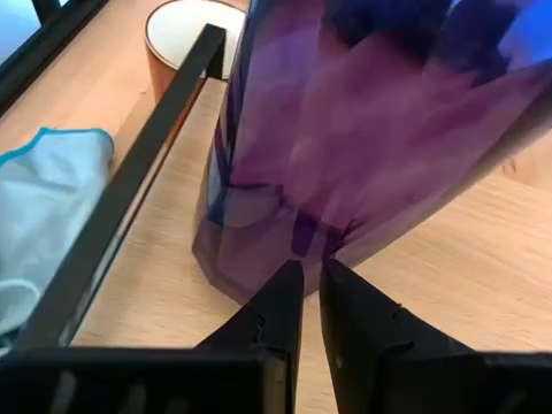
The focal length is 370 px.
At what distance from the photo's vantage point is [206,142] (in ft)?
0.615

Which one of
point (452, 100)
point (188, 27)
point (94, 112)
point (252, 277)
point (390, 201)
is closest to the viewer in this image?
point (452, 100)

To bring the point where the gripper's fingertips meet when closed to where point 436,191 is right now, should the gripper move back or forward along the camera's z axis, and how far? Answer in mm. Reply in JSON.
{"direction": "back", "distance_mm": 26}

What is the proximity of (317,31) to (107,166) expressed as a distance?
0.295 meters

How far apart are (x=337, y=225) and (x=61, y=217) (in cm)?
25.3

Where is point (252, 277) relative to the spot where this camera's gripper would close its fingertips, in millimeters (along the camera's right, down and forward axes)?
(-19, 5, 23)

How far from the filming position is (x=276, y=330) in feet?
0.207

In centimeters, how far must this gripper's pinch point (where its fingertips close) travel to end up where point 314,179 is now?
3.4

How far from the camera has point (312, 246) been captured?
10.9 centimetres

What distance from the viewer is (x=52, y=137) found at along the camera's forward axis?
0.331 meters

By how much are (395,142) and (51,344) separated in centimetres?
10.0

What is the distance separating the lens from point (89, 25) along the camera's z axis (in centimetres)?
42.2

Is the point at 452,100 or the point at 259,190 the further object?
the point at 259,190

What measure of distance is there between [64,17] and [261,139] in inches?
16.99

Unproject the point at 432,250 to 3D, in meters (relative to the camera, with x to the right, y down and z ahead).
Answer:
(0.078, 0.021, 0.184)

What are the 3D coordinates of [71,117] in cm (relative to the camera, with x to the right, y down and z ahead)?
(-19.5, -8.5, 35.5)

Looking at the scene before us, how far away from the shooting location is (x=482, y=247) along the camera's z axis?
7.48 inches

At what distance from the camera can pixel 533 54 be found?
0.182ft

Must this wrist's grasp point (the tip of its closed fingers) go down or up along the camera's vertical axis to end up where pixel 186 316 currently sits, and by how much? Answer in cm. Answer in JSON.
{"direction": "down", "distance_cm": 2.3}

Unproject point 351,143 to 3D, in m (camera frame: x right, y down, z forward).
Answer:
(0.016, -0.013, 0.078)

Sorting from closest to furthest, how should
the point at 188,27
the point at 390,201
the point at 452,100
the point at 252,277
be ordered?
the point at 452,100, the point at 390,201, the point at 252,277, the point at 188,27

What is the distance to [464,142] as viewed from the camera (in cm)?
7.0

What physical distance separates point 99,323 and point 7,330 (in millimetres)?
143

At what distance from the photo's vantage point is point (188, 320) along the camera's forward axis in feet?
0.475

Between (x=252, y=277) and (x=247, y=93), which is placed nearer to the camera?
(x=247, y=93)

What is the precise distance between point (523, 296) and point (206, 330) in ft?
0.502

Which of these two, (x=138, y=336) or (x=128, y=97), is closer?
(x=138, y=336)
